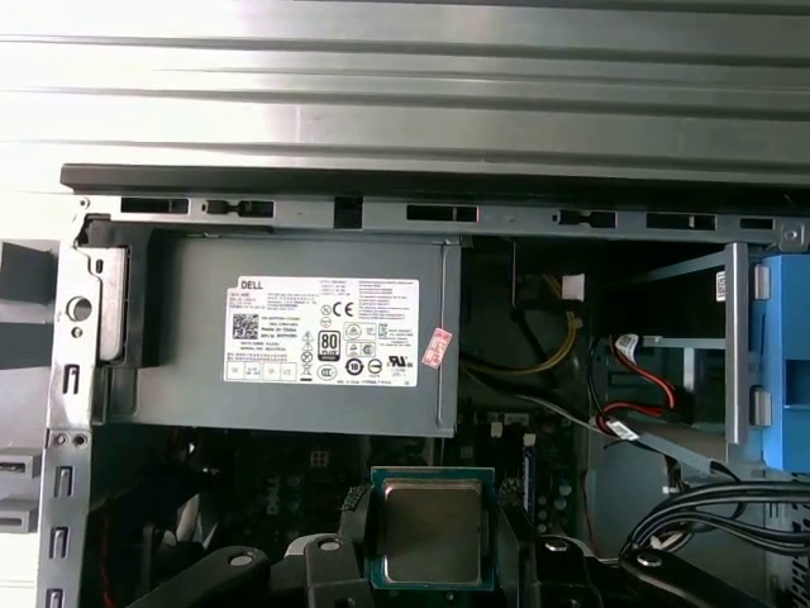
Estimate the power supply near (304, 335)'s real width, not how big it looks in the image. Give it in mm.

About 78 millimeters.

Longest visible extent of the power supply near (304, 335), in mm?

About 117 millimeters.

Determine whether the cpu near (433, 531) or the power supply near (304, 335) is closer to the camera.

The cpu.

